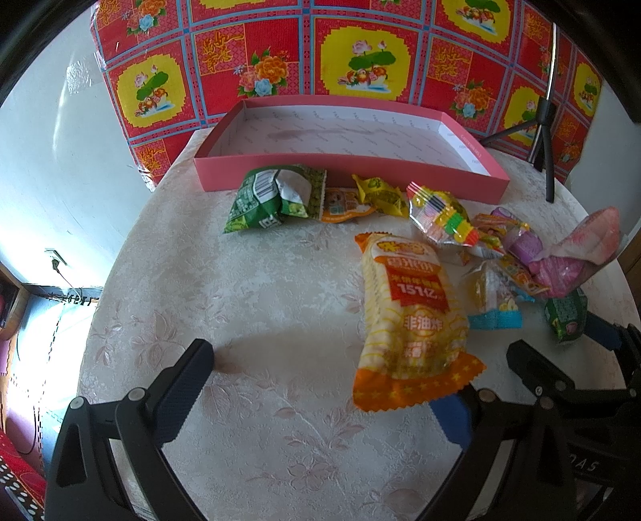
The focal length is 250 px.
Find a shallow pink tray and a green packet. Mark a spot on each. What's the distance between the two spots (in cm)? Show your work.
Shallow pink tray: at (401, 143), depth ≈ 23.8 cm
Green packet: at (270, 192), depth ≈ 13.5 cm
Offset across the image ≈ 16.3 cm
Depth offset = 23.8 - 13.5 = 10.3 cm
Straight-line distance = √(offset across the image² + depth offset²) = √(16.3² + 10.3²) = 19.3 cm
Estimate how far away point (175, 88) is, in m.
0.23
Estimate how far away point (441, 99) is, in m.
0.24
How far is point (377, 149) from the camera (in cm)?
22.6
